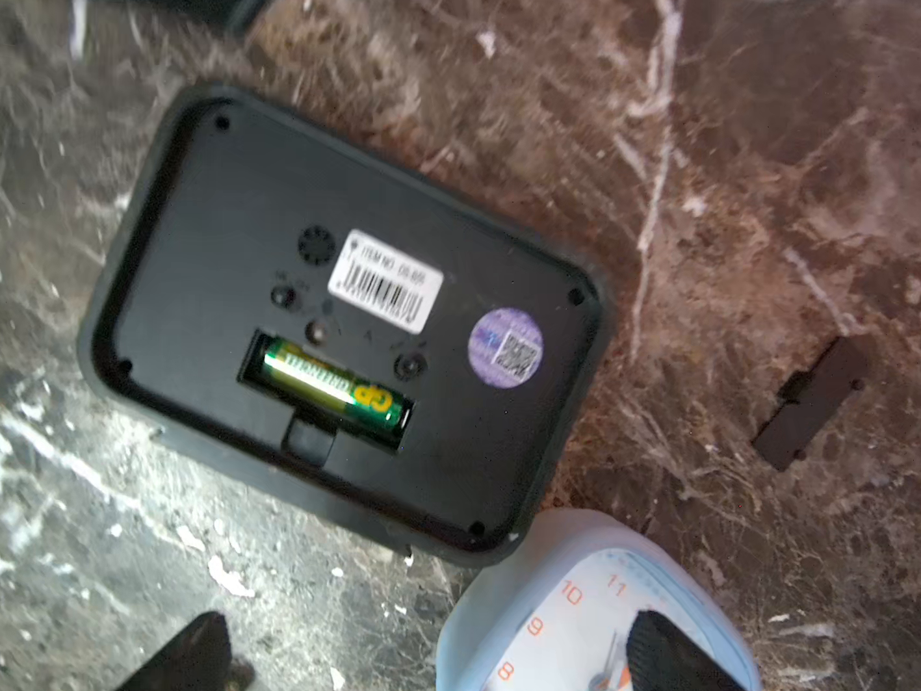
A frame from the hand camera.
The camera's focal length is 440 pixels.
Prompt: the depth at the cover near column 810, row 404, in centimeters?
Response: 17.7 cm

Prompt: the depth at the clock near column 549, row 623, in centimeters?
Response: 14.4 cm

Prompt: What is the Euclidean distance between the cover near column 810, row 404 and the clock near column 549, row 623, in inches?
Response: 5.4 in

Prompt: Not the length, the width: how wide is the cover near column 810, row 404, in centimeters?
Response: 2.3 cm

